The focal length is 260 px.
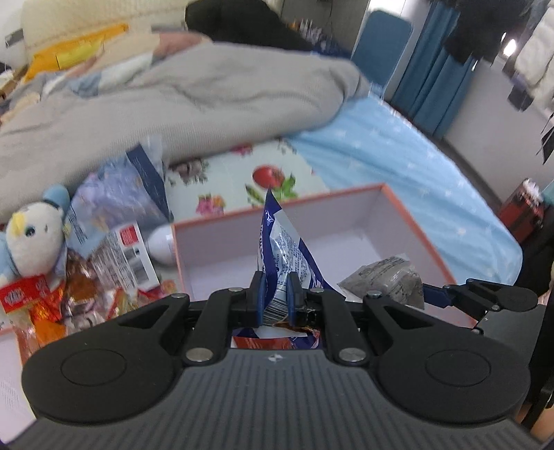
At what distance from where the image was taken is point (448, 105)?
5.476 feet

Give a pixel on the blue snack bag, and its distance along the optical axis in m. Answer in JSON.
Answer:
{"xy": [277, 256], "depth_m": 0.161}

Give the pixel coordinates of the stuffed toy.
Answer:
(31, 239)

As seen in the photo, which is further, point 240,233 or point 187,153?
point 187,153

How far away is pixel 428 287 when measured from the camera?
0.21 m

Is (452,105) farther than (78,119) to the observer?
Yes

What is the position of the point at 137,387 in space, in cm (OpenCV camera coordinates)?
(-3.1, 3.8, 4.2)

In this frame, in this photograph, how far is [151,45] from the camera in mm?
670

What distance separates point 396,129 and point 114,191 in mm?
825

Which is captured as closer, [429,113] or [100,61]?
[100,61]

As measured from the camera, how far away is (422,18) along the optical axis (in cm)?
139.6

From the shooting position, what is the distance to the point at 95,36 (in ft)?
2.98

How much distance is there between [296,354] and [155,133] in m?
0.50

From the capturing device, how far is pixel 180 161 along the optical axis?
1.640 ft

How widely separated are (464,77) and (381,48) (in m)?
0.81

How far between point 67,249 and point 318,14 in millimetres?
2145

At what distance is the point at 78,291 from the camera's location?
0.971 ft

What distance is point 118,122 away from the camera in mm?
466

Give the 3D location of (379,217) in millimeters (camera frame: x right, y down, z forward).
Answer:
(177, 0, 423)
